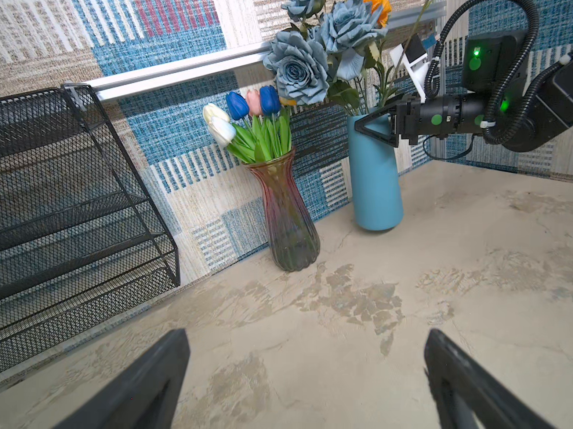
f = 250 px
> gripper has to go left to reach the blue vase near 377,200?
No.
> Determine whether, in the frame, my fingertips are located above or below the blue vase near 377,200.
Below.
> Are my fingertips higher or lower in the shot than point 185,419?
Higher.
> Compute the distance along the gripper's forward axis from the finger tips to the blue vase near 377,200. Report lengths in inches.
14.8
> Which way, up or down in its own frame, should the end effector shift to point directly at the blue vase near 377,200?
down
